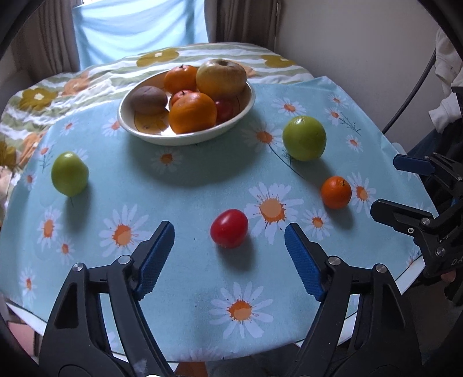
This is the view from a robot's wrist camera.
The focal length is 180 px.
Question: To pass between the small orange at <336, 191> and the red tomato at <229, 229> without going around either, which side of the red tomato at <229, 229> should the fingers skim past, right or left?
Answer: right

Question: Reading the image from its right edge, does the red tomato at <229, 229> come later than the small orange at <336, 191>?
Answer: yes

